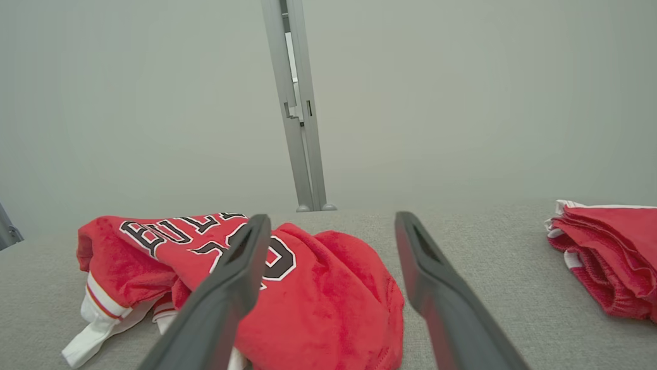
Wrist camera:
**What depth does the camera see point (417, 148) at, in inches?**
28.7 in

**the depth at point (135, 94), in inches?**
29.5 in

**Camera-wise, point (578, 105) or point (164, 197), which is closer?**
point (578, 105)

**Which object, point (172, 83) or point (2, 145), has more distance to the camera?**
point (2, 145)

